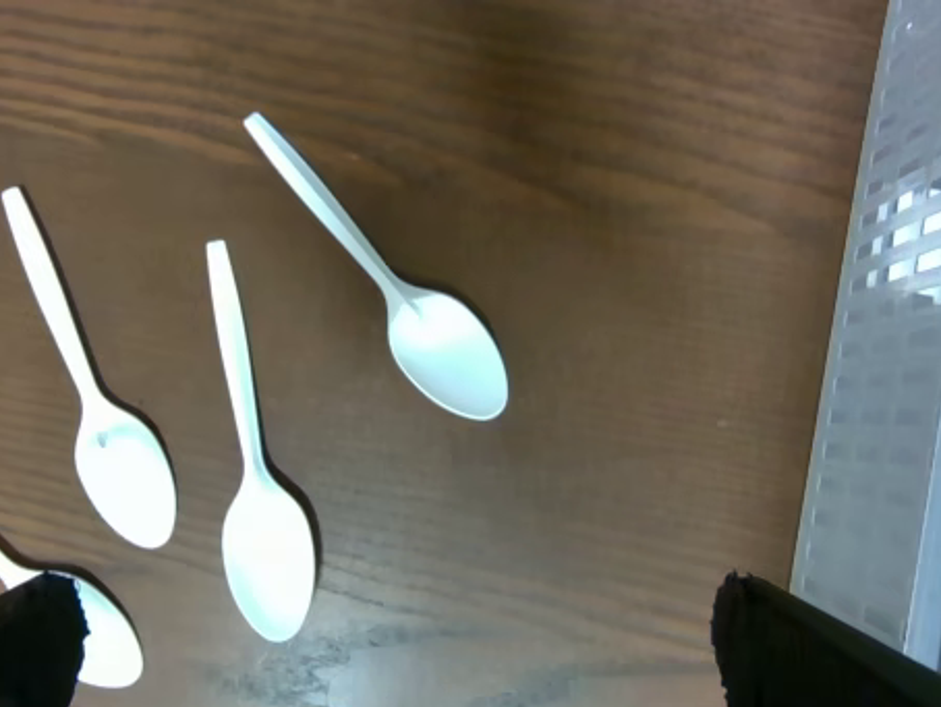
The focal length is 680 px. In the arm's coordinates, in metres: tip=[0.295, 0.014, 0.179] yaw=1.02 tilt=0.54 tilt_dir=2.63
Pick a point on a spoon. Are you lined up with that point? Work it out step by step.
Spoon: pixel (110, 645)
Going straight down, the gripper lands at: (398, 491)
Error right in the picture ≈ -0.121 m
Error up in the picture ≈ -0.067 m
Picture right, in the arm's axes = (cos(yaw), sin(yaw)) = (cos(1.02), sin(1.02)) = (0.523, 0.852)
Picture up, in the arm's axes = (-sin(yaw), cos(yaw)) = (-0.852, 0.523)
Move = error right × picture right + error up × picture up = -0.121 × (0.523, 0.852) + (-0.067) × (-0.852, 0.523) = (-0.006, -0.138) m
Target = tip + move = (0.295, 0.014) + (-0.006, -0.138) = (0.289, -0.124) m
Length of the move = √((-0.006)² + (-0.138)²) = 0.138 m
Lined up (within 0.02 m)? 0.138 ≥ 0.02, so no
